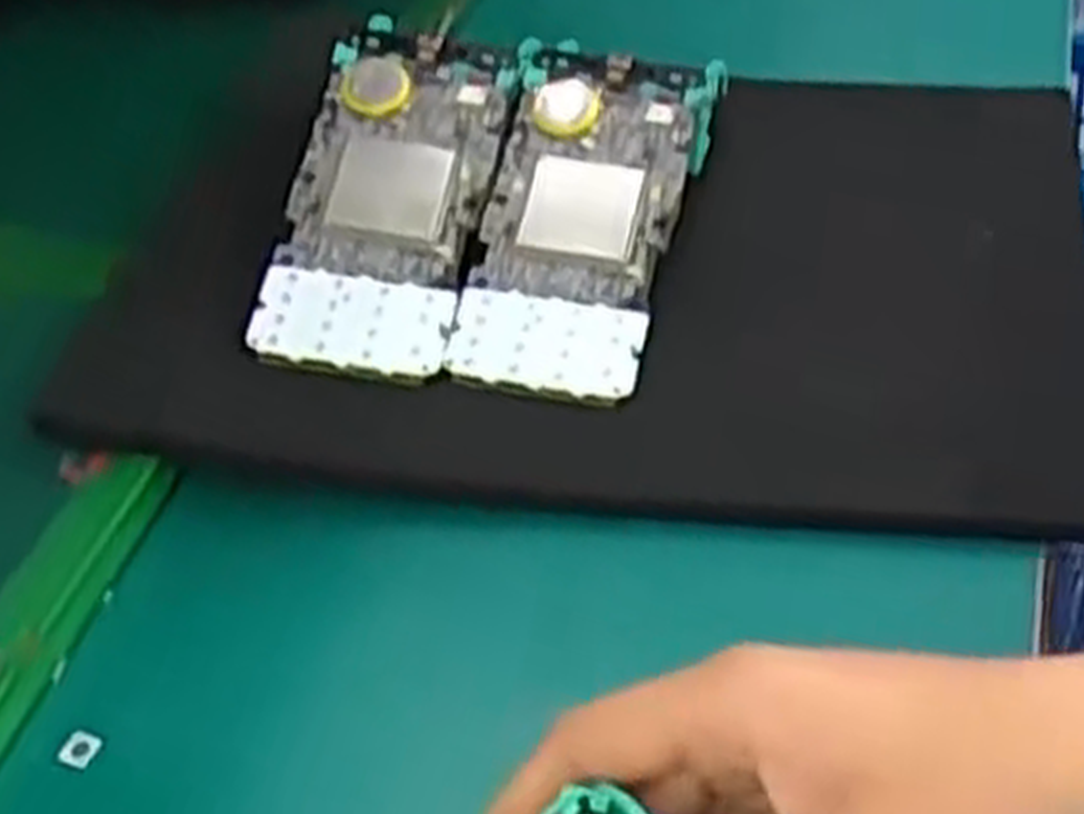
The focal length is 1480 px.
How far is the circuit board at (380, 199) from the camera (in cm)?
53.0
